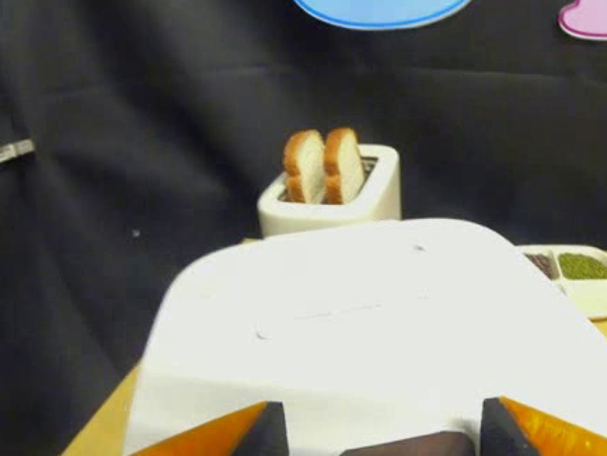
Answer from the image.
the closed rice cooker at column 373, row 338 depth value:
22.9 cm
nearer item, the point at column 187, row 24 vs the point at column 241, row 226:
the point at column 187, row 24
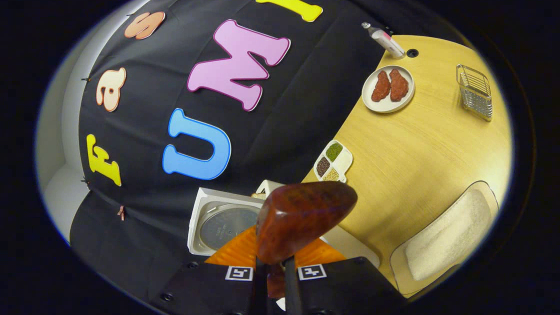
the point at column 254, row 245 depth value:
9.6 cm
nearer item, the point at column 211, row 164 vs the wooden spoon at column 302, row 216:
the wooden spoon at column 302, row 216
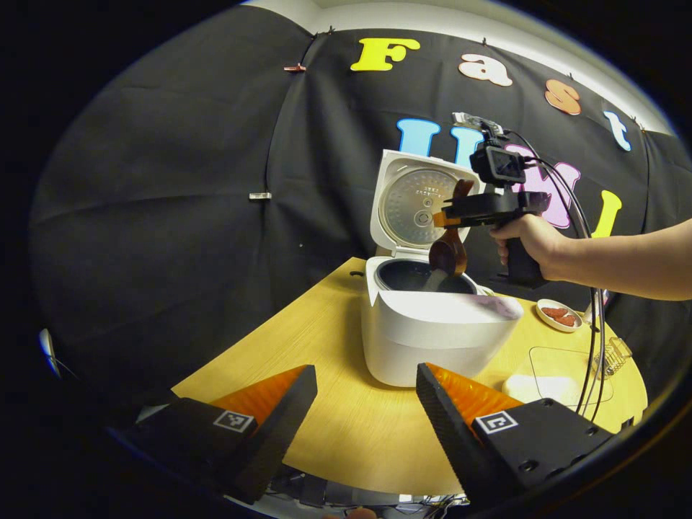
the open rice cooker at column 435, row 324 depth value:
25.6 cm
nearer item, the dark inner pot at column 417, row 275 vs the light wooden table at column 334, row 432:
the light wooden table
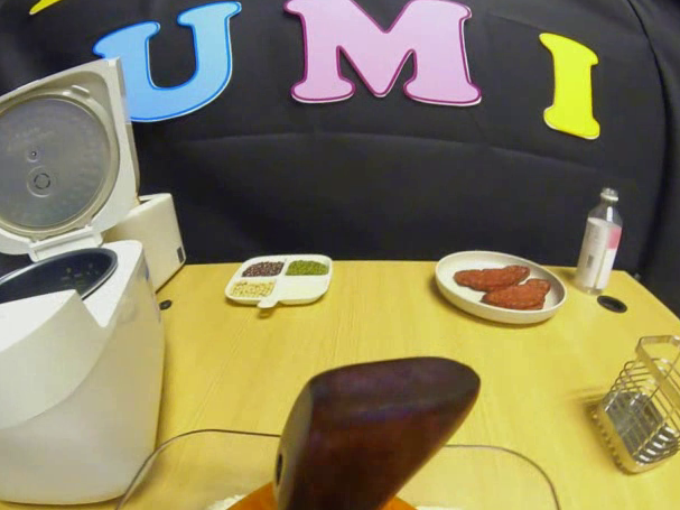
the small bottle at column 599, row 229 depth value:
48.8 cm
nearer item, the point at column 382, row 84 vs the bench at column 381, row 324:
the bench at column 381, row 324
